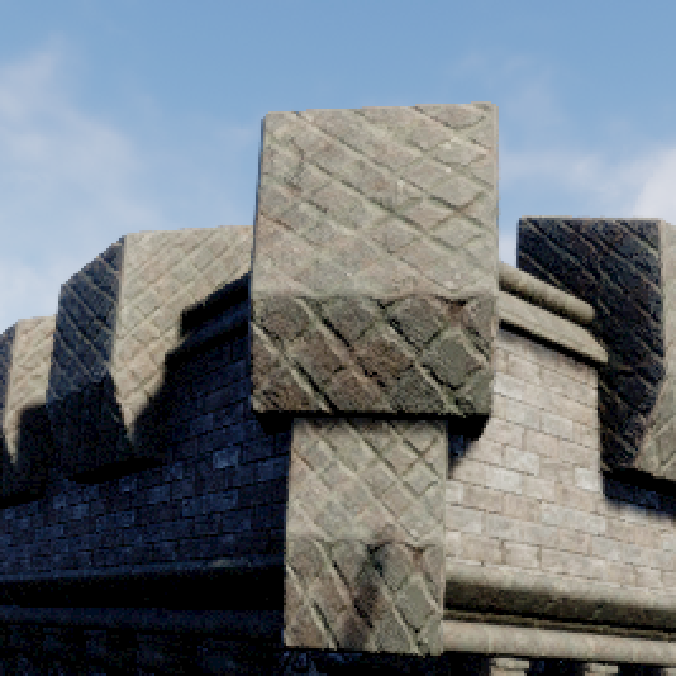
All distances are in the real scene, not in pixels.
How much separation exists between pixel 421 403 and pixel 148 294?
2.81 metres

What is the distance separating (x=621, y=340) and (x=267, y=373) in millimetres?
2796

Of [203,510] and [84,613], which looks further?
[84,613]

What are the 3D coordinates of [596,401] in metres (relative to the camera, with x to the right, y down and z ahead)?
(1.83, 0.50, 6.04)

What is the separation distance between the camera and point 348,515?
4479 mm

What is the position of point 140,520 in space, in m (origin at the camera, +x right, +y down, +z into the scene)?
(-1.58, 1.47, 6.20)

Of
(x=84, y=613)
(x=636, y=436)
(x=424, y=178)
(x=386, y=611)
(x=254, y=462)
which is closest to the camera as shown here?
(x=386, y=611)

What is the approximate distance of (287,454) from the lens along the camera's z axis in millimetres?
4950

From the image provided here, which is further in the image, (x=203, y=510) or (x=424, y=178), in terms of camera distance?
(x=203, y=510)

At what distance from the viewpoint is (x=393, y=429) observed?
465 cm

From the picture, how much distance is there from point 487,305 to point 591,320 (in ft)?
6.62

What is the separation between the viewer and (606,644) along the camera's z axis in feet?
18.3

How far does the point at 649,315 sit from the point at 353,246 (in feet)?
8.02

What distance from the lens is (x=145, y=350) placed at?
6302 millimetres

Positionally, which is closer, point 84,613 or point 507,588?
point 507,588

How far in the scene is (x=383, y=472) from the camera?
4.56 m

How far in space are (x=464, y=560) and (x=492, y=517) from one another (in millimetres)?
384

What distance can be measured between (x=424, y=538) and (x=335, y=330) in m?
1.26

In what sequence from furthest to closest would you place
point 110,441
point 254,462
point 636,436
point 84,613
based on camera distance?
1. point 84,613
2. point 110,441
3. point 636,436
4. point 254,462

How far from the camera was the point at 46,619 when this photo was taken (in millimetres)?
7309

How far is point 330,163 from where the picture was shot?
16.2ft

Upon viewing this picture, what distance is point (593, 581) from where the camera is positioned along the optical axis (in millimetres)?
5518

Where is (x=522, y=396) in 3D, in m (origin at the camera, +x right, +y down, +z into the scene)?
(1.19, 0.42, 5.47)
